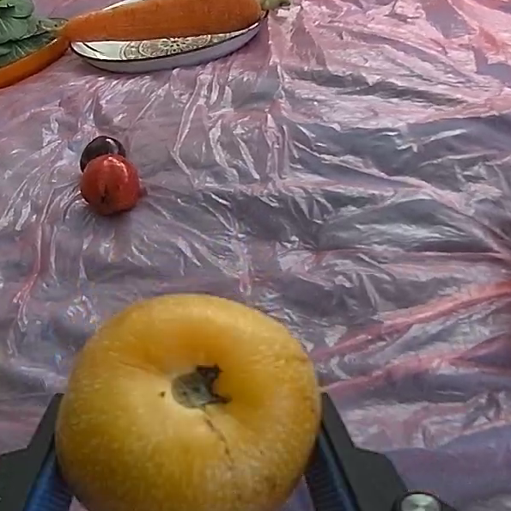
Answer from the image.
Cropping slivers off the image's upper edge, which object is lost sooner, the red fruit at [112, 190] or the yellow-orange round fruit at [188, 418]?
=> the red fruit
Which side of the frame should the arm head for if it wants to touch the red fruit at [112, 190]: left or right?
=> left
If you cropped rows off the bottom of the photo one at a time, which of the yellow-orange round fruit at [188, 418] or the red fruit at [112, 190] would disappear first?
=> the yellow-orange round fruit
